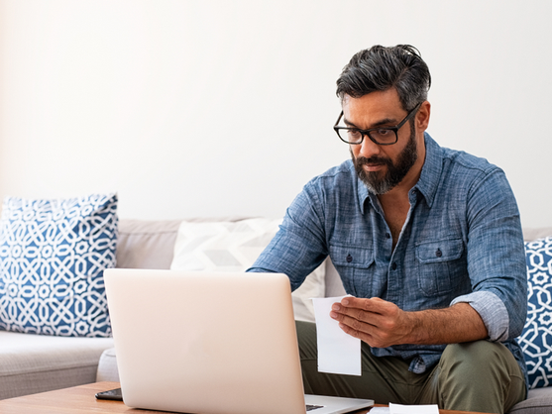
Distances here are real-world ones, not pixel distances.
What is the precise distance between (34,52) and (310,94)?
4.62 ft

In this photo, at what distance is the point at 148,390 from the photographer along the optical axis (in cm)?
125

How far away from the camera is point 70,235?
2505mm

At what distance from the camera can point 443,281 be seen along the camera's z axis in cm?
163

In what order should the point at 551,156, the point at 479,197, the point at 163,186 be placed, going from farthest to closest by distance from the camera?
the point at 163,186 → the point at 551,156 → the point at 479,197

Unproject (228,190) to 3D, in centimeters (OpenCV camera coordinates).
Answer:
(-18, -6, 293)

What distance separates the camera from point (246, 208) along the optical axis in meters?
2.89

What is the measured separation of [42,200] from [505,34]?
1601 millimetres

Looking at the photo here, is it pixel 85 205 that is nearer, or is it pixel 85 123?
pixel 85 205

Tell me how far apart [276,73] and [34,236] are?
1.02m

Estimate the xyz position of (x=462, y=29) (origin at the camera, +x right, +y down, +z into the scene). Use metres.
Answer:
(0.58, -0.55, 2.45)

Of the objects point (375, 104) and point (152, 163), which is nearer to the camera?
point (375, 104)

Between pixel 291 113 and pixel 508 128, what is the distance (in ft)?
2.50

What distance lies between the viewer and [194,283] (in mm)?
1153

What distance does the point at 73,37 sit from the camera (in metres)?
3.31

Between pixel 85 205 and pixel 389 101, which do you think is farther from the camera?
pixel 85 205

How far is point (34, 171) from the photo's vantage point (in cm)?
344

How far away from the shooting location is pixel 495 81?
2.41 m

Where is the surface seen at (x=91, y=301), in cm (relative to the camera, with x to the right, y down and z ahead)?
(-58, 30, 244)

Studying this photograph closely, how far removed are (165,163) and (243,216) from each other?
577mm

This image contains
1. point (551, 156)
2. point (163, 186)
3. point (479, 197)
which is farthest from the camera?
point (163, 186)

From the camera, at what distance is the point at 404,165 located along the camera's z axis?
64.4 inches

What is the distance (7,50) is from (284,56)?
1.46 m
